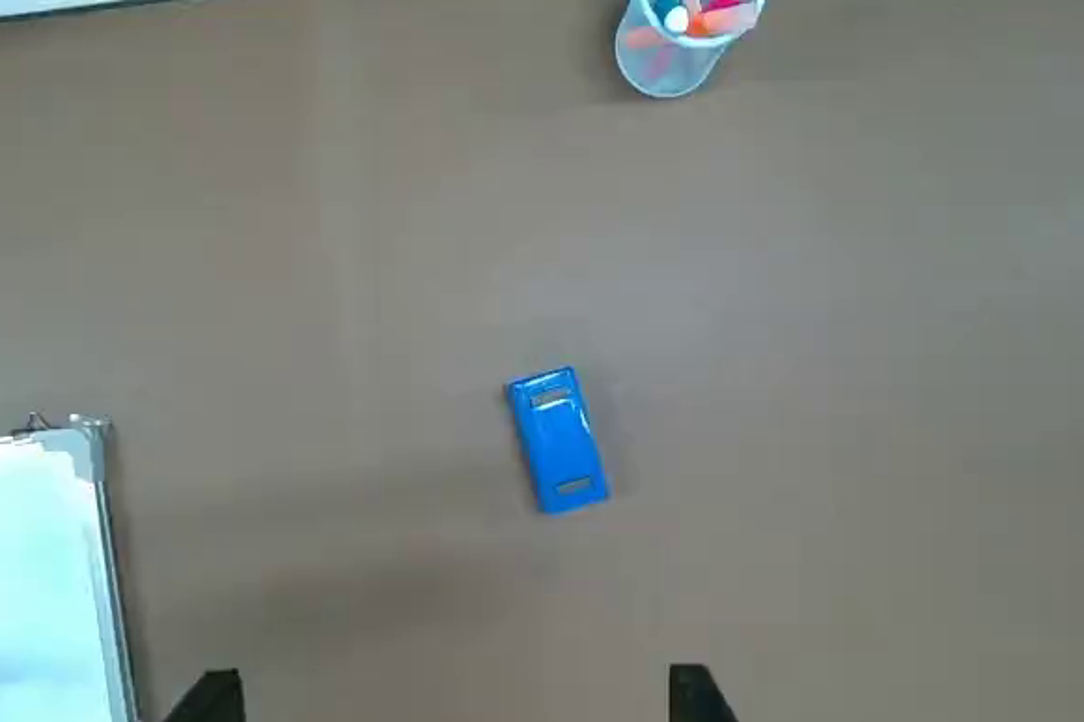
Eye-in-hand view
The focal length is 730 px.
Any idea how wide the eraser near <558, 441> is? 2.2 in
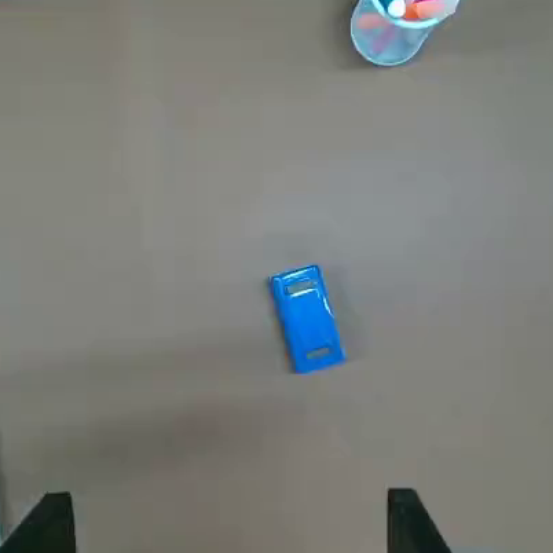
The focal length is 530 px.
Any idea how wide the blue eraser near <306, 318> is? 2.3 in
